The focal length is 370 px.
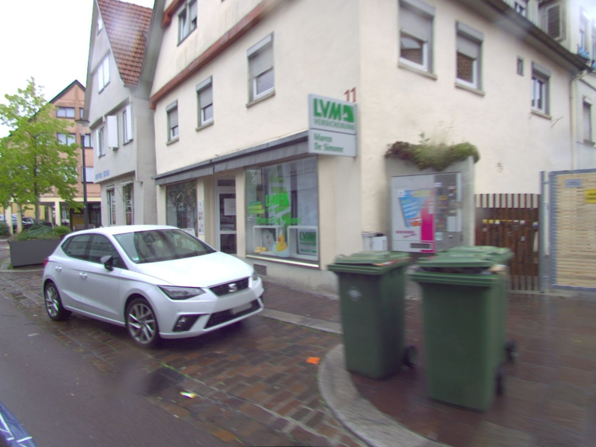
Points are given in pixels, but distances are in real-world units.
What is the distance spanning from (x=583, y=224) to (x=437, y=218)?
2.13 m

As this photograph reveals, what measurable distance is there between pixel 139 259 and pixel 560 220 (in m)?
6.20

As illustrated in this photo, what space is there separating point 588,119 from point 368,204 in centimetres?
1170

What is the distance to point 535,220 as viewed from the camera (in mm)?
5977

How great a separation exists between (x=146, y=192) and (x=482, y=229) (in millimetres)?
12651

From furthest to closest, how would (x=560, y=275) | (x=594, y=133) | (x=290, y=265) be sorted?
(x=594, y=133) → (x=290, y=265) → (x=560, y=275)

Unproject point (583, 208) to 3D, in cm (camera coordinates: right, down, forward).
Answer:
(427, -22, 566)

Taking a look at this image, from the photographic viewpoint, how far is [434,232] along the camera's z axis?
18.9 ft

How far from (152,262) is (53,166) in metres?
13.4

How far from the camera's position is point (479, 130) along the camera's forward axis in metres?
8.26

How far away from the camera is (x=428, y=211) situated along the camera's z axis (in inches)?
228

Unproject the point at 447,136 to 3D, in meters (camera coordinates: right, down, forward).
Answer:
(2.98, -1.68, 7.48)

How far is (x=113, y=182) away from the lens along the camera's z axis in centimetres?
1778

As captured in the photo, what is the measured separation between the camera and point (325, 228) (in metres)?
6.79

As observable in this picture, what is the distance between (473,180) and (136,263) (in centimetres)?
497

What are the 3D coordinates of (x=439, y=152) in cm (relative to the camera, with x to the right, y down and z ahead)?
(224, -109, 595)

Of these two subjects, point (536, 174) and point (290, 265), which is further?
point (536, 174)

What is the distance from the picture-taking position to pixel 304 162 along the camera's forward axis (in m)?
7.97

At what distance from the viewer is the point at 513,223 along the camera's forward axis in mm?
6048

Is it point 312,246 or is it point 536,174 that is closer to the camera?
point 312,246

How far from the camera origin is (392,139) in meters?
6.45

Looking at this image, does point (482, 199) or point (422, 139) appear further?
point (422, 139)

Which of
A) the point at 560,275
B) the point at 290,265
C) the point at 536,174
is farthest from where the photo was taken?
the point at 536,174
